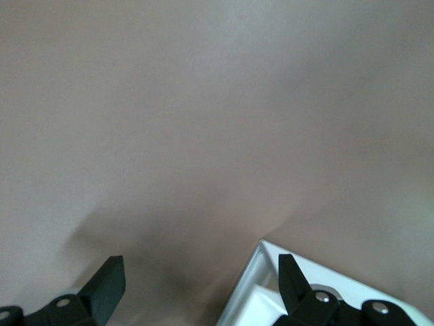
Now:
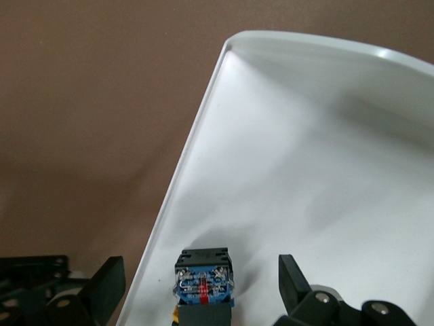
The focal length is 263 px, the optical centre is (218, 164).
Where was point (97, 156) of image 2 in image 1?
[79, 248]
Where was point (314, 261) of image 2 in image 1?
out of view
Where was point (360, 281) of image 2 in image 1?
out of view
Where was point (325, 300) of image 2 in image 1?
on the gripper
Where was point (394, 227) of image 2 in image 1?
out of view
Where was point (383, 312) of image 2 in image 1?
on the gripper
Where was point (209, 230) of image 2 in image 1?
out of view
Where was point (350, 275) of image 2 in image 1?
out of view
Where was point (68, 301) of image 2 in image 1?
on the gripper
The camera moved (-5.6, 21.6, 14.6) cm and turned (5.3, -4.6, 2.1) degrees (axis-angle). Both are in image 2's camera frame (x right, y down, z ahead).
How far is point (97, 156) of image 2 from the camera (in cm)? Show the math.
In image 1: (79, 248)
Lens distortion: small
Without the rotation = (79, 248) rotated by (-5.3, 4.6, -2.1) degrees = (104, 277)
Shift in y = 277 - 156 = 121 px
Pixels from centre = 277 - 164 = 113 px
Depth = (focal length * move down - pixels from centre * move ahead) / shift = (263 * 21.6 - 113 * 14.6) / 121 = (5680.8 - 1649.8) / 121 = 4031 / 121 = 33.3 cm
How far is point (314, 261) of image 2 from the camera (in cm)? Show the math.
In image 1: out of view, so can't triangulate
Estimated depth ≈ 19.3 cm
